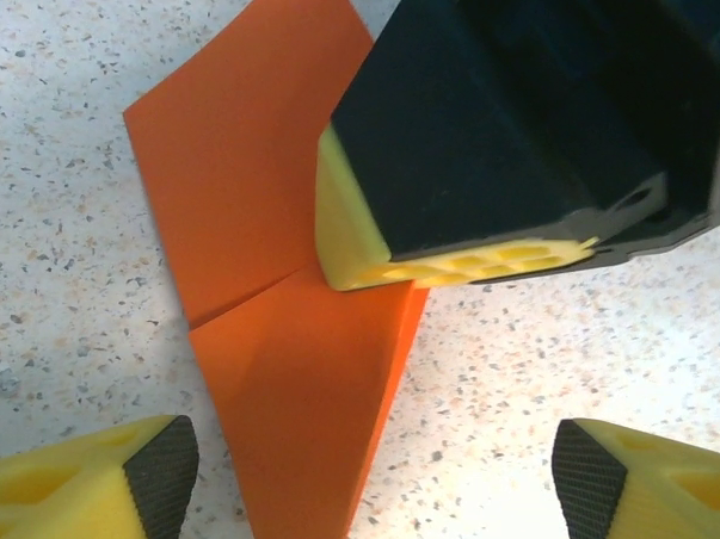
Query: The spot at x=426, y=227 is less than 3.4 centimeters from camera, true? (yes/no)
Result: No.
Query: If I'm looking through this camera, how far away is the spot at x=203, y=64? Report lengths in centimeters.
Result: 17.6 centimeters.
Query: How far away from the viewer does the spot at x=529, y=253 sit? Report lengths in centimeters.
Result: 9.2 centimeters.
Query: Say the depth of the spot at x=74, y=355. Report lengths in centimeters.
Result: 14.5 centimeters.
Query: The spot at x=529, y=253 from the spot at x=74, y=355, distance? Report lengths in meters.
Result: 0.137 meters.
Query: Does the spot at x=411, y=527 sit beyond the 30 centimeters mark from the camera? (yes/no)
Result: No.
